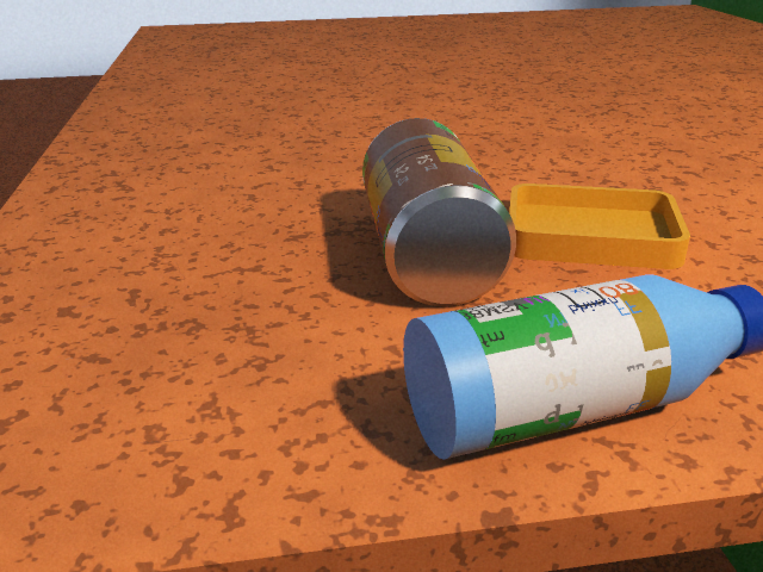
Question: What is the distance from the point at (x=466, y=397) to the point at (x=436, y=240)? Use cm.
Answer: 12.1

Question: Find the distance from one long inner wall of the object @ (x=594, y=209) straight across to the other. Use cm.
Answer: 6.9

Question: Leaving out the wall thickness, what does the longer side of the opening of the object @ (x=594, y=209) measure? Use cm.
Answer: 9.2

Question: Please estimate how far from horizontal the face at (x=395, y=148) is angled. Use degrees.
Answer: 32

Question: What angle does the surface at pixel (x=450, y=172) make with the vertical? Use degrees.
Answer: 86

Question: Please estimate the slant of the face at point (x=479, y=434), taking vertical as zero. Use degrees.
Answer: 9

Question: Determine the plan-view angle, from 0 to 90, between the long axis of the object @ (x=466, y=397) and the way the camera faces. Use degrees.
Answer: 72

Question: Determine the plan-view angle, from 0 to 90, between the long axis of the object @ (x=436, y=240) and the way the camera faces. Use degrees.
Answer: 6

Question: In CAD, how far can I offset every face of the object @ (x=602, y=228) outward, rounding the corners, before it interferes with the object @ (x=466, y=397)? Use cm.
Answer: 8.3

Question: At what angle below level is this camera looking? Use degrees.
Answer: 29

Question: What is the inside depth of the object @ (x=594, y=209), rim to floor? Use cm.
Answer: 1.3

